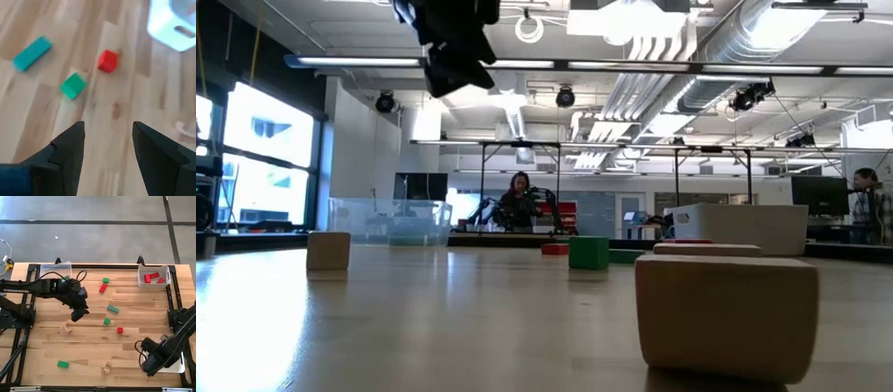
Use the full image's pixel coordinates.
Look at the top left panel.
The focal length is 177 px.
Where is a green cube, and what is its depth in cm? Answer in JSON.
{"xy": [73, 86], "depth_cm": 29.3}
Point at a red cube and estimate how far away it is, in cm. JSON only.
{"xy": [107, 60], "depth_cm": 33.3}
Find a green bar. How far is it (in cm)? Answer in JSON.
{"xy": [32, 53], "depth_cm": 29.8}
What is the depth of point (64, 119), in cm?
30.2
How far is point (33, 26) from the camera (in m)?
0.329
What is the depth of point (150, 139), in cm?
8.1
